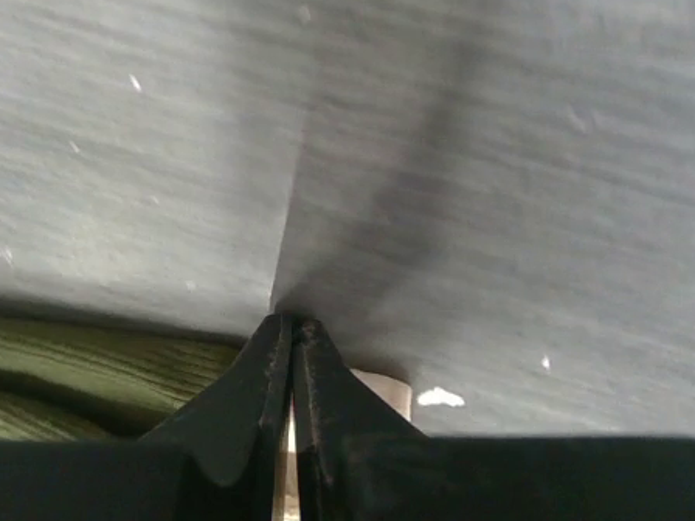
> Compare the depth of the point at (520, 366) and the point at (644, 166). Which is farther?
point at (520, 366)
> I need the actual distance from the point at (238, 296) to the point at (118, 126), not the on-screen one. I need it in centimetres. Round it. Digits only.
5
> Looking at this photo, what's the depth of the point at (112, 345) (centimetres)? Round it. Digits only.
16
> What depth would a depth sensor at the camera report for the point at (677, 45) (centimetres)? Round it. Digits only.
9
